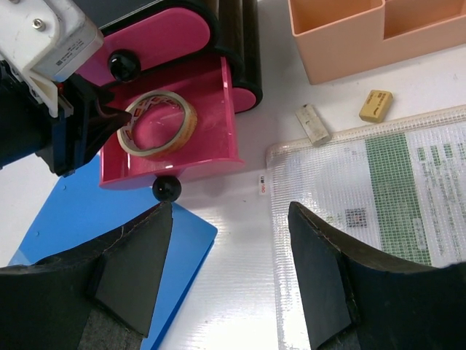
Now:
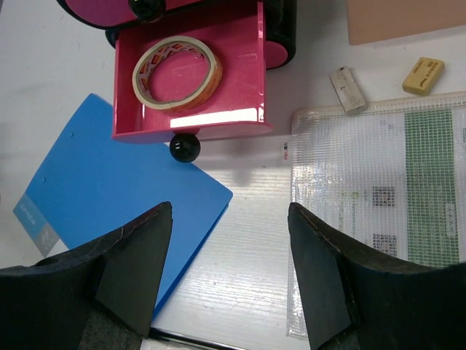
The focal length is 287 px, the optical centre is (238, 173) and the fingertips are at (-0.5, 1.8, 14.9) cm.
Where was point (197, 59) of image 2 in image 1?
[174, 109]
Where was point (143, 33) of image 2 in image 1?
[125, 90]
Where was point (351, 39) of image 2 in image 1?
[310, 79]
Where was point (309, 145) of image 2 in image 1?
[283, 176]
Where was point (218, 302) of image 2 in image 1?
[210, 341]
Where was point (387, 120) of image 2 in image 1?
[350, 147]
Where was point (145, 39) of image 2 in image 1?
[128, 95]
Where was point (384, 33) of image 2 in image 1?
[338, 73]
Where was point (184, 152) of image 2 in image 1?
[166, 193]
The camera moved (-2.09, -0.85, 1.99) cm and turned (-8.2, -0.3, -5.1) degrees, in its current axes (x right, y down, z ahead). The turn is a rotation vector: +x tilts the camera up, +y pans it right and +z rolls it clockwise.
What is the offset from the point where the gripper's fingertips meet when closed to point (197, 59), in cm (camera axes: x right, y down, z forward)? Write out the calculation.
Match in image 1: (174, 109)
Lens distortion: small
With the camera's turn undone = (174, 109) rotated by (8.2, 0.3, 5.1) degrees = (181, 59)
Disparity in x = 181 − 197 = -16 px
Pixels from centre = 181 − 238 = -57 px
Depth = (focal length × move right − pixels from centre × move ahead) ÷ disparity = (287 × (-2.09) − (-57) × 1.99) ÷ (-16) = (-599.83 − (-113.43)) ÷ (-16) = -486.4 ÷ (-16) = 30.4 cm
Right of the camera = (x − centre x) × depth ÷ focal length = (197 − 238) × 30.4 ÷ 287 = -4.3 cm
Down from the camera = (y − centre y) × depth ÷ focal length = (59 − 173) × 30.4 ÷ 287 = -12.1 cm
From the fingertips = (right, down, depth) − fingertips = (-4.3, -12.1, 30.4) − (-0.5, 1.8, 14.9) = (-3.8, -13.9, 15.5) cm
If I closed now, would that point be between the fingertips? no
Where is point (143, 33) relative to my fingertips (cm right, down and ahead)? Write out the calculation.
Match in image 1: (125, 90)
Lens distortion: small
With the camera's turn undone = (125, 90) rotated by (8.2, 0.3, 5.1) degrees = (131, 33)
Disparity in x = 131 − 143 = -12 px
Pixels from centre = 131 − 238 = -107 px
Depth = (focal length × move right − pixels from centre × move ahead) ÷ disparity = (287 × (-2.09) − (-107) × 1.99) ÷ (-12) = (-599.83 − (-212.93)) ÷ (-12) = -386.9 ÷ (-12) = 32.2 cm
Right of the camera ≈ -10.9 cm
Down from the camera ≈ -15.9 cm
From the fingertips = (right, down, depth) − fingertips = (-10.9, -15.9, 32.2) − (-0.5, 1.8, 14.9) = (-10.4, -17.7, 17.3) cm
If I closed now, would that point be between the fingertips? no
